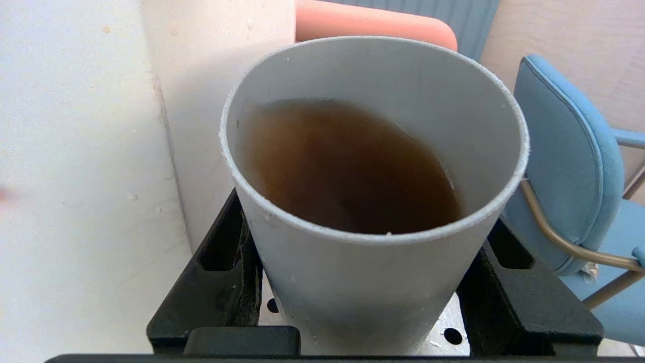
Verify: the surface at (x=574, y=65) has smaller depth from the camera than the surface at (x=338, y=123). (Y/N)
N
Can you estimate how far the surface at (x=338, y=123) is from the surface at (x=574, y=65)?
123.2 centimetres
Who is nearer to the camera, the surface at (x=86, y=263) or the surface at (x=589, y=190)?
The surface at (x=86, y=263)
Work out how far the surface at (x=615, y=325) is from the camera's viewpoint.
66.7 centimetres
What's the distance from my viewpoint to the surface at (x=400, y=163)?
11.3 centimetres
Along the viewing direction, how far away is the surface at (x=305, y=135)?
10.8 centimetres
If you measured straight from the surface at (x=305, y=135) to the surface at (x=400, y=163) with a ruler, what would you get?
3.4 centimetres
